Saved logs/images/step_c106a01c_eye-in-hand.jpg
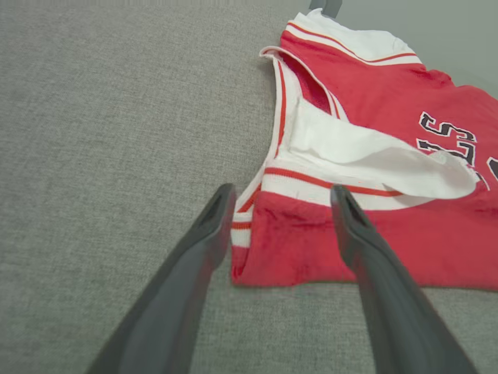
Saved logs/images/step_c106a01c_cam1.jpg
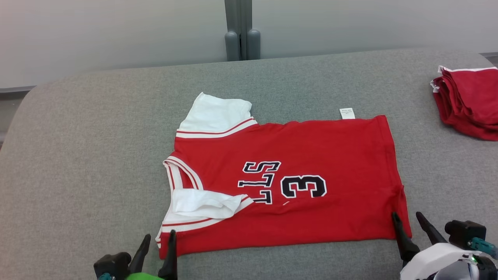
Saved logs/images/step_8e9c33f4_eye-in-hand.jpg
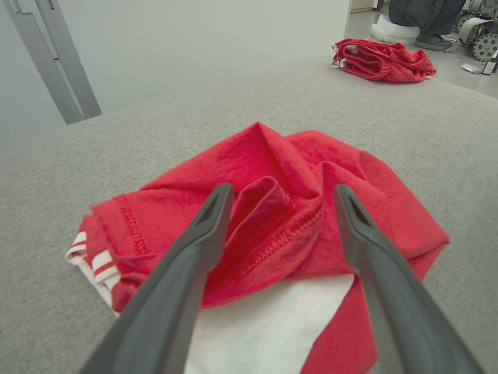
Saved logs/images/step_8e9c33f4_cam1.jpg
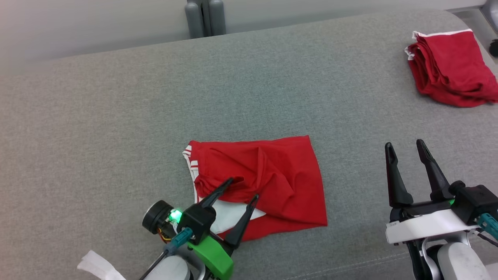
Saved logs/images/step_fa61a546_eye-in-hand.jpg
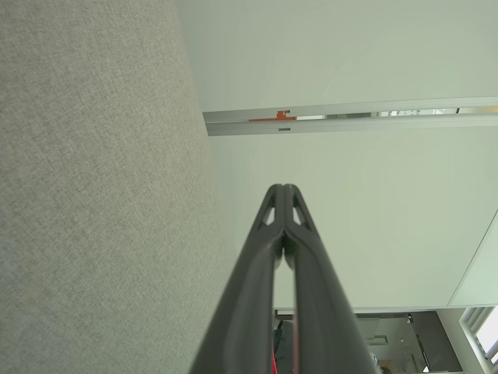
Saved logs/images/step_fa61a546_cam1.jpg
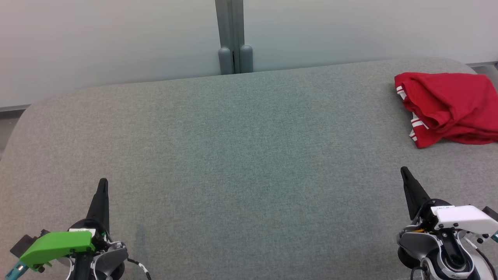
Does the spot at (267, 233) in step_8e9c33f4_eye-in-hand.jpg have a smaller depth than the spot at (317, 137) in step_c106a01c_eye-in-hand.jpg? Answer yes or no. yes
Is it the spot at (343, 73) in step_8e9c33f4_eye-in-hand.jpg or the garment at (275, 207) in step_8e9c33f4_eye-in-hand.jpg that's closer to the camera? garment at (275, 207) in step_8e9c33f4_eye-in-hand.jpg
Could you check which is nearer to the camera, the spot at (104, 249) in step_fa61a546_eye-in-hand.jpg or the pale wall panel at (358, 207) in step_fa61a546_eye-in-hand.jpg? spot at (104, 249) in step_fa61a546_eye-in-hand.jpg
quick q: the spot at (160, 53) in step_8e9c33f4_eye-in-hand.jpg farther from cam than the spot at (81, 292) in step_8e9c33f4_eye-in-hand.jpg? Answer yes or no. yes
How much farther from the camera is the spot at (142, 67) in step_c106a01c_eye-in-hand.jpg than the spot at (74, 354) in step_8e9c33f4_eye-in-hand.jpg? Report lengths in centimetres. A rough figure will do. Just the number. 4
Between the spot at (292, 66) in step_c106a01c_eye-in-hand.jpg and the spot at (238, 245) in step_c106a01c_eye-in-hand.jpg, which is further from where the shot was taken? spot at (292, 66) in step_c106a01c_eye-in-hand.jpg
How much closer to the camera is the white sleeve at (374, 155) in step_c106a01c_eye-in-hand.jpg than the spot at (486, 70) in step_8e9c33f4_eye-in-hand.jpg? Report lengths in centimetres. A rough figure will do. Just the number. 132
